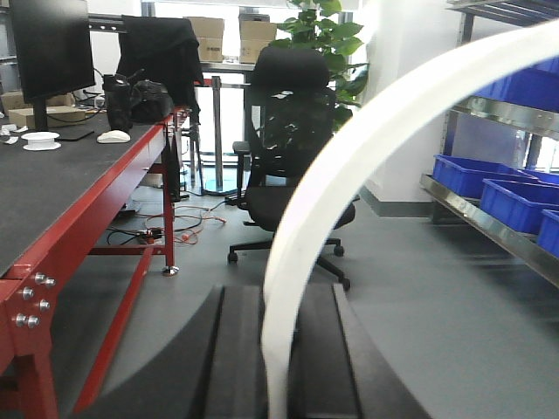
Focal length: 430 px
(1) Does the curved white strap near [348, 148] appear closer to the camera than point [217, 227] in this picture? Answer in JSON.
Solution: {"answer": true}
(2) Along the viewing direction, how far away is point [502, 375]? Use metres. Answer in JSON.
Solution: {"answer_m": 1.580}
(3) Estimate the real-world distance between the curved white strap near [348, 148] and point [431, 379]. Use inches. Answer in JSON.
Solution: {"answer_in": 67.1}
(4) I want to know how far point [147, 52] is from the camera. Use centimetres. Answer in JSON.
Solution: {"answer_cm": 205.8}
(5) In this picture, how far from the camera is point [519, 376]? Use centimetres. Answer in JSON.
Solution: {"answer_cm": 157.5}
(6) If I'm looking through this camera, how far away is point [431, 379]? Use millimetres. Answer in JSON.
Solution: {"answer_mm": 1542}
